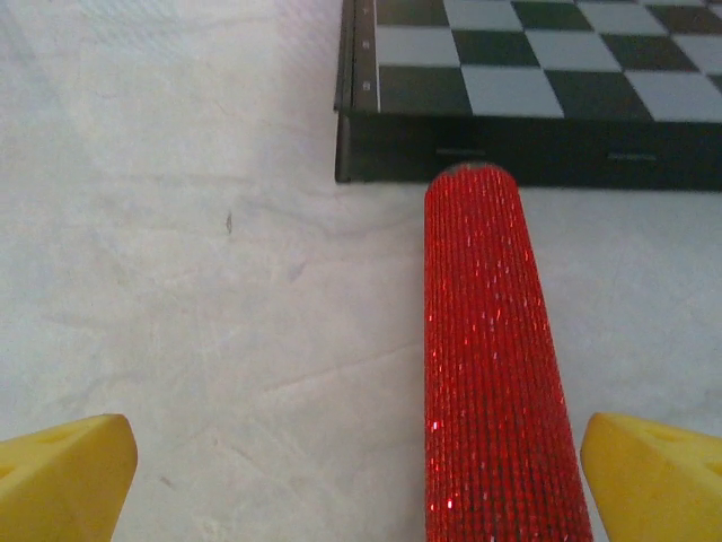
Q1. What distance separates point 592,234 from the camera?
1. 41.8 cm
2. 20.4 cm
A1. 2

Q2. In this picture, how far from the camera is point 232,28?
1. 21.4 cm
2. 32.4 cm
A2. 2

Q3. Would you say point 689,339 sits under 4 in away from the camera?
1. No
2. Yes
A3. 1

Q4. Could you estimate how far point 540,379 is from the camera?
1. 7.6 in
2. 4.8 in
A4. 2

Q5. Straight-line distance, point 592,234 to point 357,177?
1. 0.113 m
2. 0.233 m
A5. 1

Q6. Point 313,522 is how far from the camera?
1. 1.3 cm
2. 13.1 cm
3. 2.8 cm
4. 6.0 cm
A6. 2

